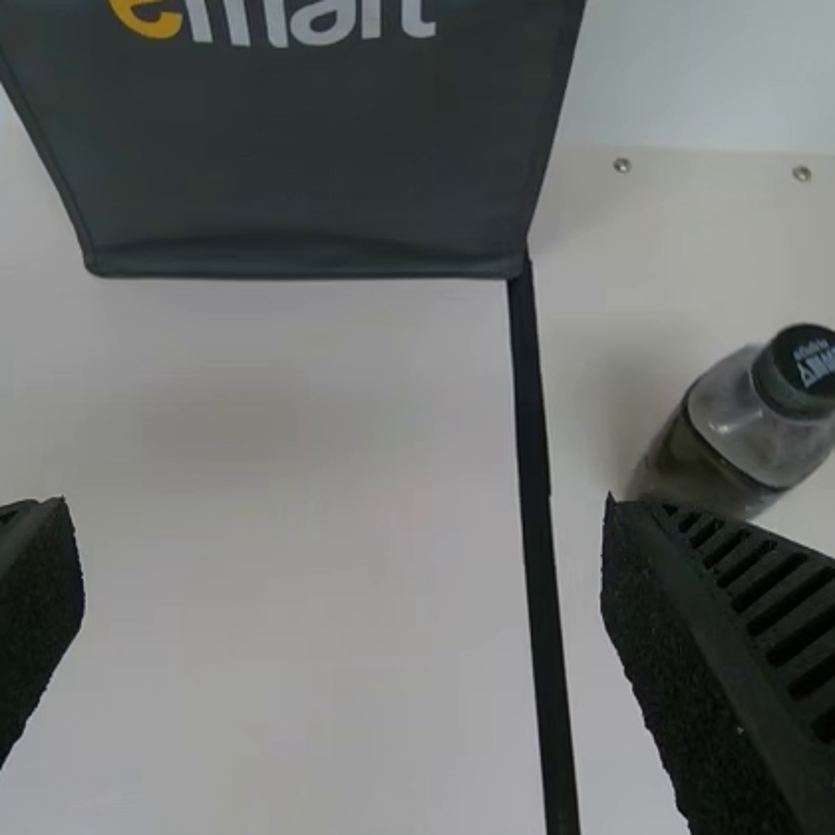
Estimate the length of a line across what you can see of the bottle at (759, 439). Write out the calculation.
Actual size ≈ 6.4 cm
Endpoints: (698, 378), (800, 479)
Size in pixels = √((800 − 698)² + (479 − 378)²) = 144 px
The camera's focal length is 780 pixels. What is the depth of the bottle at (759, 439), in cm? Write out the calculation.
Depth = focal length × actual size / size in pixels = 780 × 6.4 / 144 = 34.7 cm
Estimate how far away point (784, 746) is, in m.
0.069
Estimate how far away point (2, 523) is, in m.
0.105
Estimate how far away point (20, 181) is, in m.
0.559
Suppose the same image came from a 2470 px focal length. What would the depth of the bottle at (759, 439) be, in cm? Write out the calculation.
Depth = focal length × actual size / size in pixels = 2470 × 6.4 / 144 = 109.8 cm
